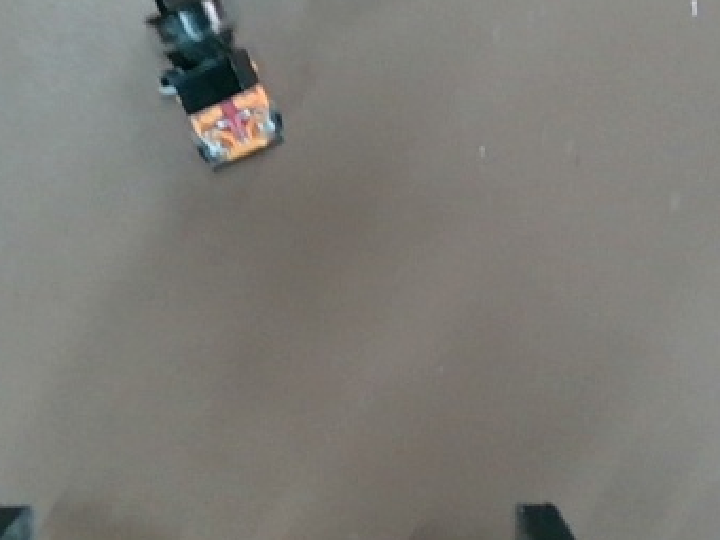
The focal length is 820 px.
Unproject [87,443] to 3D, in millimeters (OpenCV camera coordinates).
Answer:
(-129, 82, 386)

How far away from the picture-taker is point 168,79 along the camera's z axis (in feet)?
1.06

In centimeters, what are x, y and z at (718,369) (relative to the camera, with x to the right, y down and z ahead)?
(19.0, 5.3, 44.4)

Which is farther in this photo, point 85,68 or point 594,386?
point 594,386

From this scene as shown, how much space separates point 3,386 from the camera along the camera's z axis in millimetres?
371

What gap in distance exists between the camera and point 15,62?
0.34 metres

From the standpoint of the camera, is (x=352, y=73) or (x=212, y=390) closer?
(x=352, y=73)

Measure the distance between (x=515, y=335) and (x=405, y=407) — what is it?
0.07 metres

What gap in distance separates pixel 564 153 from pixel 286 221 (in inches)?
5.37

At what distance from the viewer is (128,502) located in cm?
39.9

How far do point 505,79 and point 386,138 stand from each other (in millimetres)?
62

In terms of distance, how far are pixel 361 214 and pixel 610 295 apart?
13.7 cm

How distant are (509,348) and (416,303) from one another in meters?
0.06

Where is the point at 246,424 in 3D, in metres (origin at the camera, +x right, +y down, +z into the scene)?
(-0.055, 0.075, 0.400)

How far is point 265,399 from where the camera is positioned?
15.68 inches

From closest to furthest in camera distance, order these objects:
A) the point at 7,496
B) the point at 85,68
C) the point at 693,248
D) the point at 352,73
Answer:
the point at 85,68, the point at 352,73, the point at 7,496, the point at 693,248

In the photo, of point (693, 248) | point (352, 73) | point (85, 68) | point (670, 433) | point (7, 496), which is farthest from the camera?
point (670, 433)

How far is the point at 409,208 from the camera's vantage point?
0.39m

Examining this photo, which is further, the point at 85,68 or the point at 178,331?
the point at 178,331

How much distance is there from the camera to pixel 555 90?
384mm

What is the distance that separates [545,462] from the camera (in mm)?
439

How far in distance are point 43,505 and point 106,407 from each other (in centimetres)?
5.9

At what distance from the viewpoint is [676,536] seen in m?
0.47
